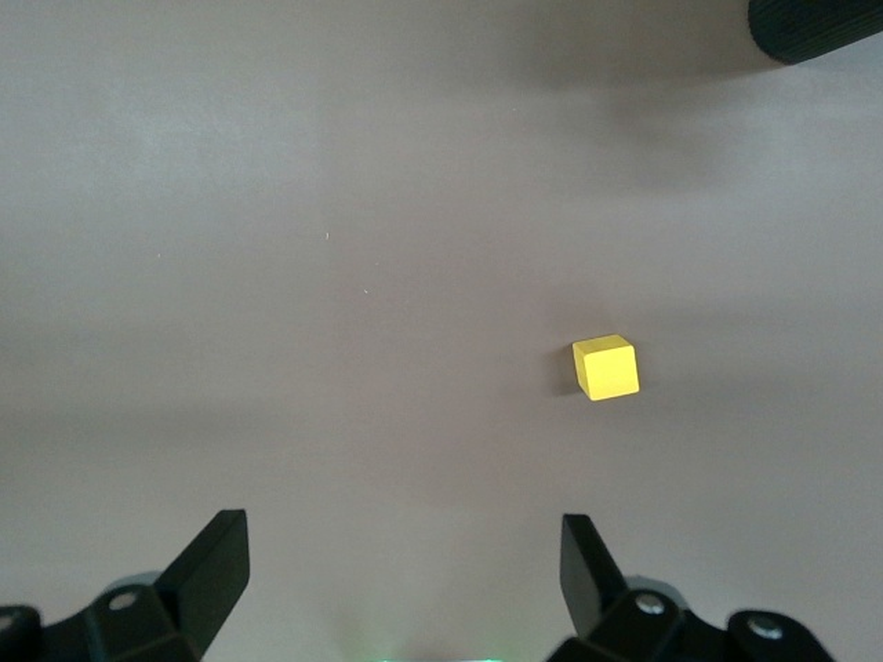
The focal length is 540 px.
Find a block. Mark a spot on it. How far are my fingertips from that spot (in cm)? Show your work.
Where the fingertips would meet: at (409, 527), depth: about 16.4 cm
Block: at (604, 362), depth: about 51.7 cm
Forward = object depth - fingertip depth = 51.7 - 16.4 = 35.3 cm
Right of the fingertips: about 16.6 cm
Down from the fingertips: about -3.2 cm
Distance = sqrt(forward^2 + right^2 + down^2) = sqrt(35.3^2 + 16.6^2 + (-3.2)^2) = 39.1 cm
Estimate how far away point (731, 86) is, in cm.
50.0
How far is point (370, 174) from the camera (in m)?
0.519
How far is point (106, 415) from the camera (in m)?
0.579
